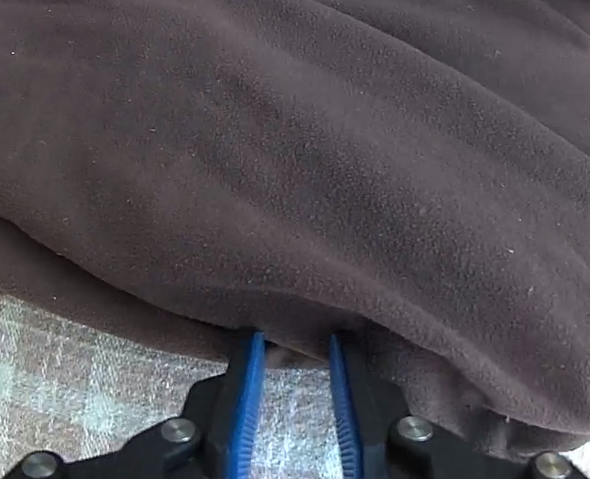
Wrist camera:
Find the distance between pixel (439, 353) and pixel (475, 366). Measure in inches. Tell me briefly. Approximately 0.4 in.
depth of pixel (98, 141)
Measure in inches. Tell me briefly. Roughly 4.3 in.
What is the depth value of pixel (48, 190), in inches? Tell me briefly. 4.3 in or so.
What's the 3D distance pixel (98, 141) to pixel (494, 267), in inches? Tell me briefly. approx 4.2 in
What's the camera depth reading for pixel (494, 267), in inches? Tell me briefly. About 4.3 in from the camera.
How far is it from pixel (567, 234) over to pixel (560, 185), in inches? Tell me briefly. My estimate is 0.6 in.
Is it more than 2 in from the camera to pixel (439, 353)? yep
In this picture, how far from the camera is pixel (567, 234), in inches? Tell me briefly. I'd say 4.7 in.
